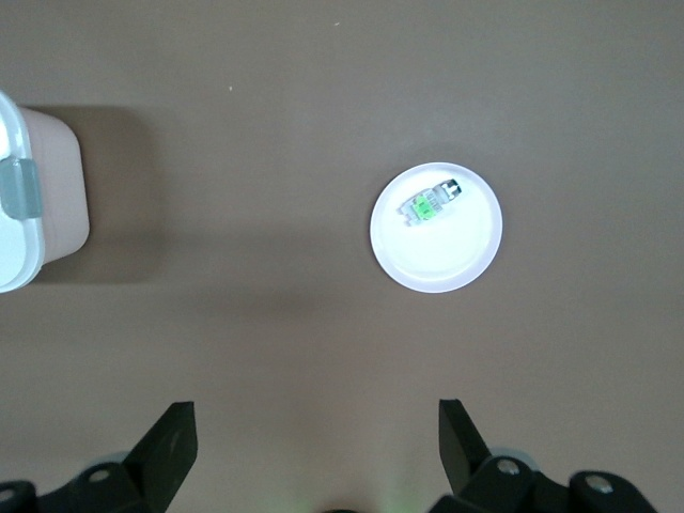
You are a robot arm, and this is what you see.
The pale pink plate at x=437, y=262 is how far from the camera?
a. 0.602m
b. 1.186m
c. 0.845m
a

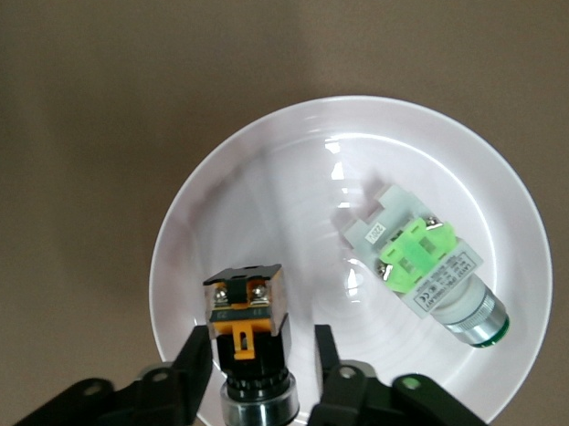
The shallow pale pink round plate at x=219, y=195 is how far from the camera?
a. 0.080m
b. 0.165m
b

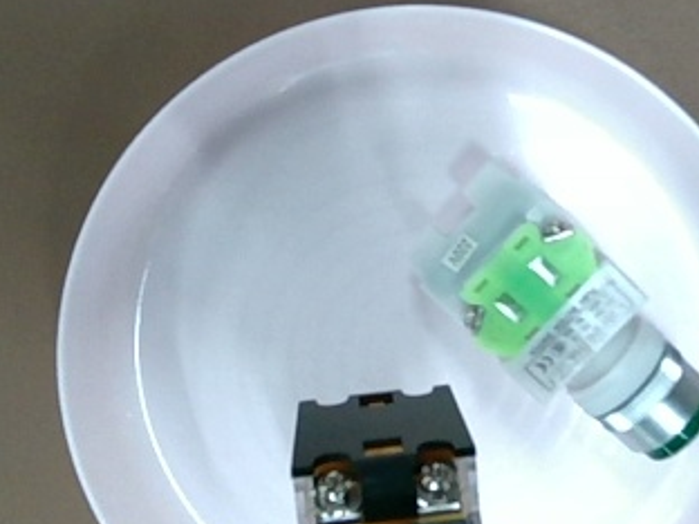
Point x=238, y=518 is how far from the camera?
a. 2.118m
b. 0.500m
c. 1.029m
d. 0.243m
d

